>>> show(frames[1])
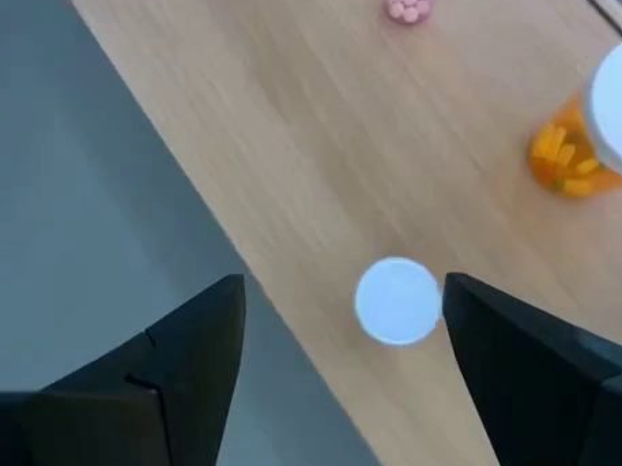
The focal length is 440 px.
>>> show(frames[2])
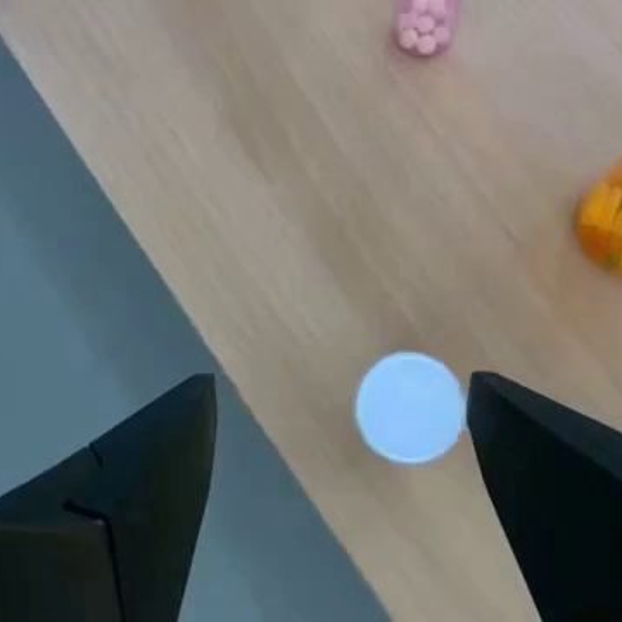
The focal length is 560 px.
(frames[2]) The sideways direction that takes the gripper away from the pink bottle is left.
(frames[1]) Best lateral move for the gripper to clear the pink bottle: left.
